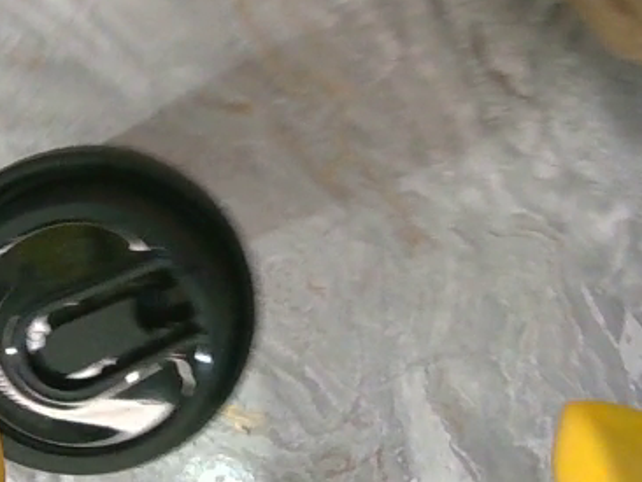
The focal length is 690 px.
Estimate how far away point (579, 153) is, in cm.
31.4
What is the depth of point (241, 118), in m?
0.286
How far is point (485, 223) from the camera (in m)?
0.313
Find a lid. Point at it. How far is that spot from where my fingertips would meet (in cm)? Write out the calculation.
Where the fingertips would meet: pixel (280, 440), depth ≈ 9.3 cm
Lid: pixel (81, 309), depth ≈ 16.4 cm
Forward = object depth - fingertip depth = 16.4 - 9.3 = 7.1 cm
Right of the fingertips ≈ -4.7 cm
Down from the fingertips ≈ -0.5 cm
Straight-line distance = sqrt(forward^2 + right^2 + down^2) = sqrt(7.1^2 + (-4.7)^2 + (-0.5)^2) = 8.5 cm
